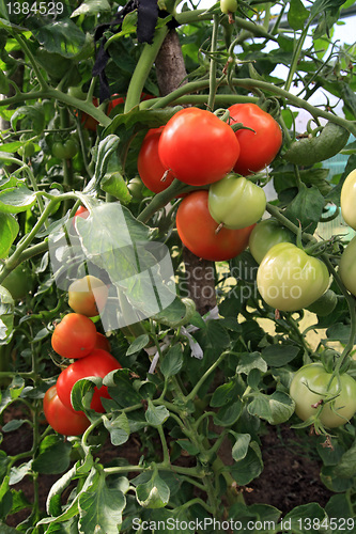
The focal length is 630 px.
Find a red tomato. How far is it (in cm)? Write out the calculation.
Location: (198, 146)
Opposite edges: (165, 127), (232, 167)
Size in pixels = √((232 - 165)² + (167 - 127)²) = 78 px
Real size ≈ 7.1 cm
Depth = focal length · real size / size in pixels = 630 · 7.1 / 78 = 57.3 cm
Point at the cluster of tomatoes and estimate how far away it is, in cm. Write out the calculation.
Location: (214, 169)
Opposite edges: (211, 112), (214, 260)
Size in pixels = √((214 - 211)² + (260 - 112)²) = 148 px
Real size ≈ 14.1 cm
Depth = focal length · real size / size in pixels = 630 · 14.1 / 148 = 60.0 cm
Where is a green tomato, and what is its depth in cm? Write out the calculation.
Location: (291, 278)
Opposite edges: (258, 270), (327, 285)
Size in pixels = √((327 - 258)² + (285 - 270)²) = 71 px
Real size ≈ 6.6 cm
Depth = focal length · real size / size in pixels = 630 · 6.6 / 71 = 58.6 cm
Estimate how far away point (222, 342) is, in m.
0.755
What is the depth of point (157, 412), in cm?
61.5
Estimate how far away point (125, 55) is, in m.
0.755
